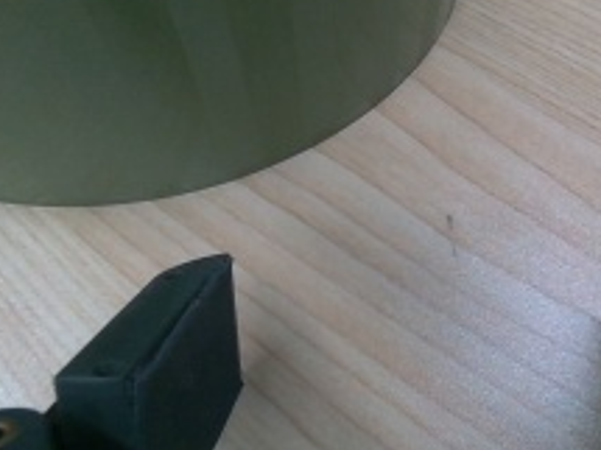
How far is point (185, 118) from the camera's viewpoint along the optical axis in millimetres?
108

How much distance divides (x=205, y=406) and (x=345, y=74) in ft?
0.23

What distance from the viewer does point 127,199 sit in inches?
5.00

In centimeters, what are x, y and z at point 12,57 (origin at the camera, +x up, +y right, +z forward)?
(2.3, -3.9, 9.1)

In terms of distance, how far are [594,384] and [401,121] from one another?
0.219 ft

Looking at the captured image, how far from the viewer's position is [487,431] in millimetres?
94

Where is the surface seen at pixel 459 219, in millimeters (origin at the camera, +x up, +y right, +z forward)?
(1, 31, 116)

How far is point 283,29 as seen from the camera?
0.329 ft

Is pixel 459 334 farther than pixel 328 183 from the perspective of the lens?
No

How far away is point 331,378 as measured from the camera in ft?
0.34

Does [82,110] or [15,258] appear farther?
[15,258]

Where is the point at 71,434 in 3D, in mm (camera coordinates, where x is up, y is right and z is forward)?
(-21, -22, 64)

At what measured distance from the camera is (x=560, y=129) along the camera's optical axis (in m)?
0.12

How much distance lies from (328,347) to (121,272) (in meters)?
0.04

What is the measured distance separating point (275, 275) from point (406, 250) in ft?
0.08

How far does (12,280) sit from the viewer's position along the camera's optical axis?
122mm

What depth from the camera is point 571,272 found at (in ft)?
0.35

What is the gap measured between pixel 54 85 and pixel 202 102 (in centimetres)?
2.2

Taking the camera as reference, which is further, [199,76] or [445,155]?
[445,155]

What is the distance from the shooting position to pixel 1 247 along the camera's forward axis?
0.414ft
